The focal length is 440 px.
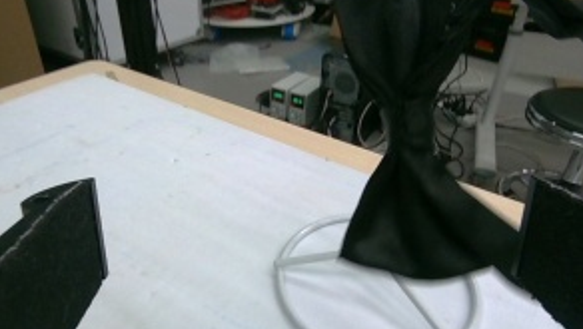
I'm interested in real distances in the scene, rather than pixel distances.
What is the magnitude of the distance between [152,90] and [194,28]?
216.8 cm

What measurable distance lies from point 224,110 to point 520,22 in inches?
55.79

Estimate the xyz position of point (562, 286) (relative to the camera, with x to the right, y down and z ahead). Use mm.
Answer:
(47, 22, 79)

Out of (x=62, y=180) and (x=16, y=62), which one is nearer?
(x=62, y=180)

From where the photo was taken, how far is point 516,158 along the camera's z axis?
1.73 m

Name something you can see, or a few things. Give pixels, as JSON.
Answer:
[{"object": "bow tie", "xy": [412, 166]}]

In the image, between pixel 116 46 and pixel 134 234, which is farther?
pixel 116 46

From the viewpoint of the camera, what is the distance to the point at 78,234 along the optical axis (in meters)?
0.08

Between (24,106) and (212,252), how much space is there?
0.36m

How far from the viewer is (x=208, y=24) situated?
112.14 inches

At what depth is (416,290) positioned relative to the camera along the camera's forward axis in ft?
0.98

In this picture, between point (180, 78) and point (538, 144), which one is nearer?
point (538, 144)

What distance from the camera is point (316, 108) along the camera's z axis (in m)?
1.85

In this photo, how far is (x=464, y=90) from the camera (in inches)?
85.93

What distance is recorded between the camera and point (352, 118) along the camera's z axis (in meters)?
1.71

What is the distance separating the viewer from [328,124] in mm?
1783

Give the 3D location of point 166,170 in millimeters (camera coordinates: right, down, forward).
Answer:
(-120, 6, 411)

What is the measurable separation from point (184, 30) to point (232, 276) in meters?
2.47
